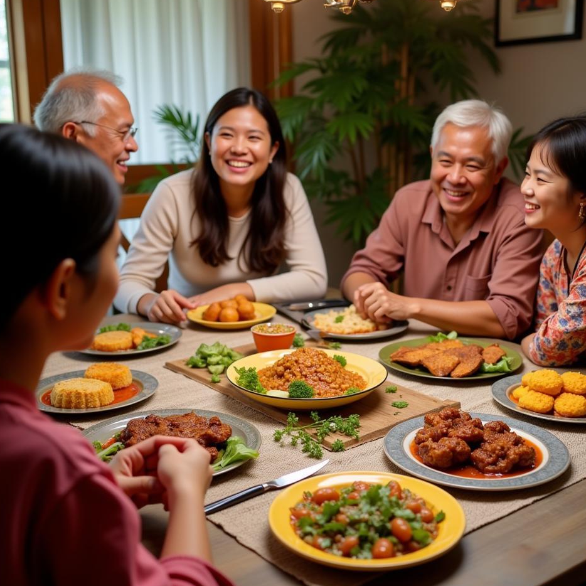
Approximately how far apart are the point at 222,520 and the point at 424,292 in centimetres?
175

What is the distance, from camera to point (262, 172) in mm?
2865

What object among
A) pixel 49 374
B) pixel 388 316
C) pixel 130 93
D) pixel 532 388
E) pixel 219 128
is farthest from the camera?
pixel 130 93

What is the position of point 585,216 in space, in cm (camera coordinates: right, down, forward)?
(80, -21, 196)

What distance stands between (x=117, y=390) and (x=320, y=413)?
501mm

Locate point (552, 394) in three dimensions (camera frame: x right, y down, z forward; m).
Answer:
(0.57, 0.22, 1.58)

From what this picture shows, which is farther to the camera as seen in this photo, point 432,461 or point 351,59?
point 351,59

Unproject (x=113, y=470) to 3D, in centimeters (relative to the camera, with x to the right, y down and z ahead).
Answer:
(-27, 27, 111)

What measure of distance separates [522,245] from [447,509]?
1.46m

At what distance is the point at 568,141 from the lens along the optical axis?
1.94 meters

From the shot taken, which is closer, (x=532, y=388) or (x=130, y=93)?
(x=532, y=388)

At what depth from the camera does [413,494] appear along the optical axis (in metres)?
1.15

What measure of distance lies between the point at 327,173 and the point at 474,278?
172 centimetres

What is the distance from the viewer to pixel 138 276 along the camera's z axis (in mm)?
2732

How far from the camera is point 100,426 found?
1.47m

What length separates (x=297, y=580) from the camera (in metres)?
1.01

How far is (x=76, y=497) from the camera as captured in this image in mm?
744

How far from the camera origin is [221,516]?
1.18 metres

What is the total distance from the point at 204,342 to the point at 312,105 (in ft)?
6.63

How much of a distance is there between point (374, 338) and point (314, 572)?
120cm

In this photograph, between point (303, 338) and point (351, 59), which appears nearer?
point (303, 338)

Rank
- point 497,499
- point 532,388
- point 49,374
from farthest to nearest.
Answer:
1. point 49,374
2. point 532,388
3. point 497,499

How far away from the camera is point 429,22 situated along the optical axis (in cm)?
397
